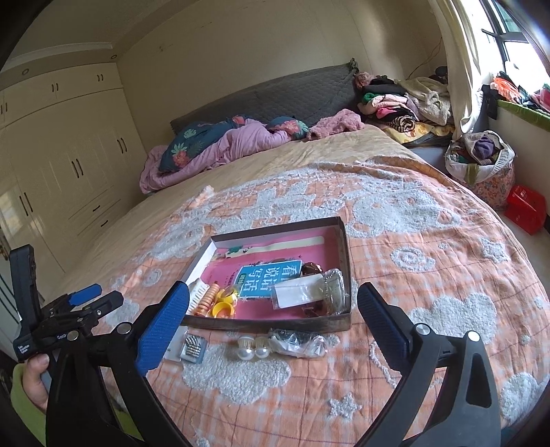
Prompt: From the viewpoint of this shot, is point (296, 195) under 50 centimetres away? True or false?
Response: False.

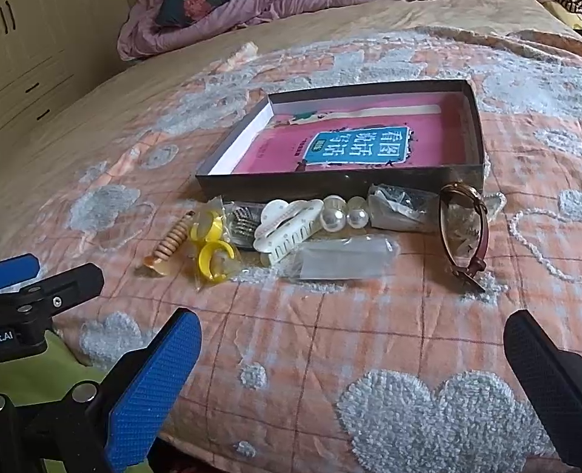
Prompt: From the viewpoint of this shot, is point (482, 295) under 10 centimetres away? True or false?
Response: False.

